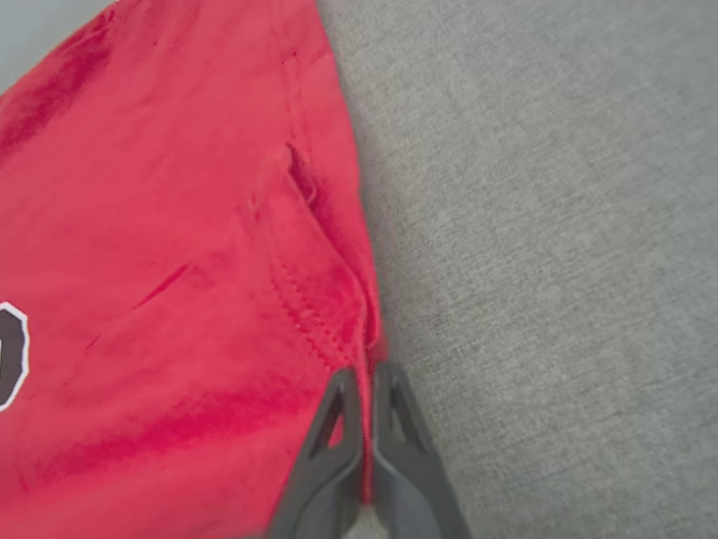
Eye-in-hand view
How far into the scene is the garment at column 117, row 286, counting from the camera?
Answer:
about 16.5 cm
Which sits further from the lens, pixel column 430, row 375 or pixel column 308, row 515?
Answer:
pixel column 430, row 375
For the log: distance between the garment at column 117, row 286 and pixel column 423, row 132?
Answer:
about 10.8 cm
